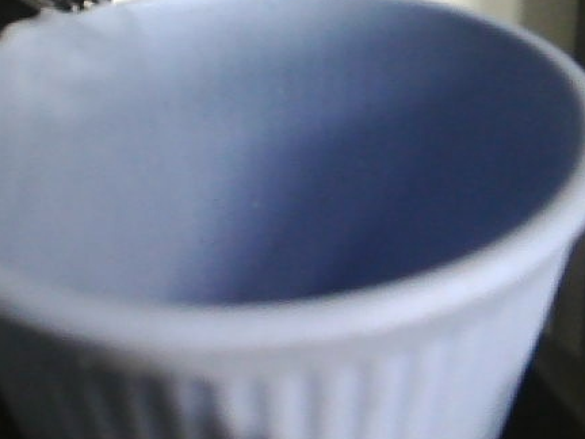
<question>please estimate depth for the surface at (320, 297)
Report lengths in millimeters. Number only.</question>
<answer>130</answer>
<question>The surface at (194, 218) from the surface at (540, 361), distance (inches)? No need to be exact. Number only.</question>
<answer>3</answer>
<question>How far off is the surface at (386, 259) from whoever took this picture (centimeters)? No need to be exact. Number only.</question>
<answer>13</answer>
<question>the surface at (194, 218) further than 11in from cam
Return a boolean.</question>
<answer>False</answer>
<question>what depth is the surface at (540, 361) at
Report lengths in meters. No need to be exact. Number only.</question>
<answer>0.09</answer>
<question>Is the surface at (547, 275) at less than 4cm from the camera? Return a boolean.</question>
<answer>False</answer>
